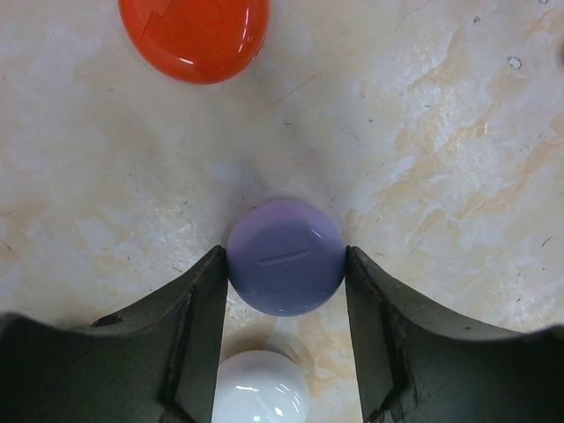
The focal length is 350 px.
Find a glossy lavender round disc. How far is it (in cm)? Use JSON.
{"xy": [284, 236], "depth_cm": 13.1}
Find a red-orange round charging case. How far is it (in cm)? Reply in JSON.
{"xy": [196, 36], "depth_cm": 11.1}
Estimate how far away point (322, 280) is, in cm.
13.5
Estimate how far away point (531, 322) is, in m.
0.167
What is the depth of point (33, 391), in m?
0.040
